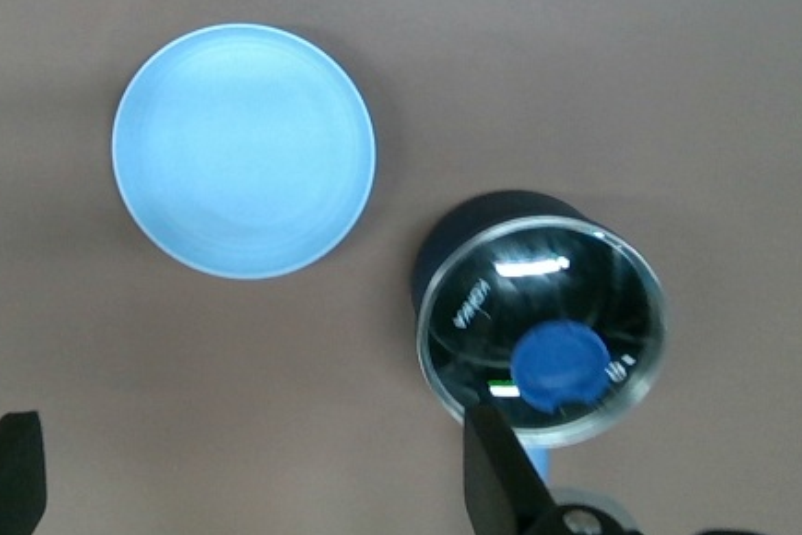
- the blue plate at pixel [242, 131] offset from gripper (L/R): 0.03 m to the left.
- estimated depth of the blue plate: 0.56 m.
